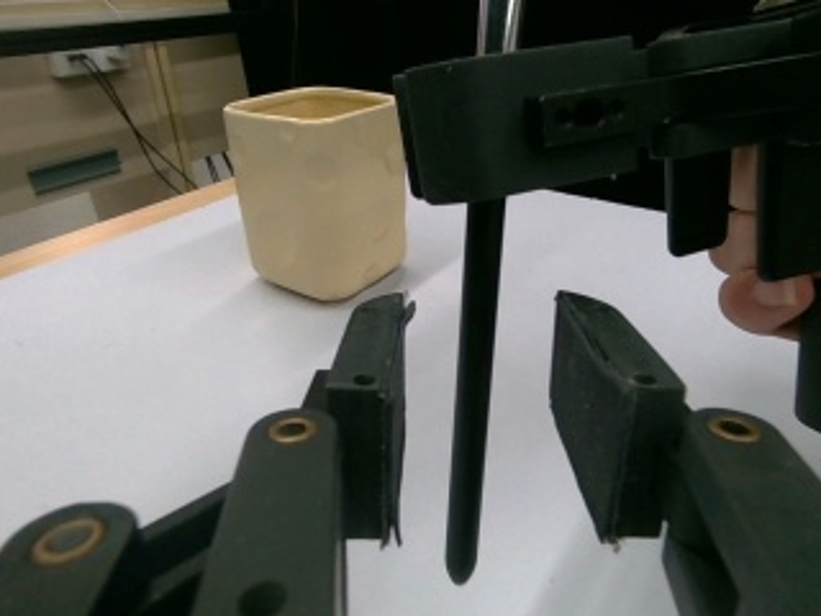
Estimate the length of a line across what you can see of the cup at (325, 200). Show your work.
True size ~ 13.8 cm
Edge pixels: (305, 89), (343, 299)
Apparent size = sqrt((343 - 305)**2 + (299 - 89)**2) = 213 px
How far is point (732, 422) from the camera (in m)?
0.068
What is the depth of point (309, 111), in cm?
35.8
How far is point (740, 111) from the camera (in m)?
0.089
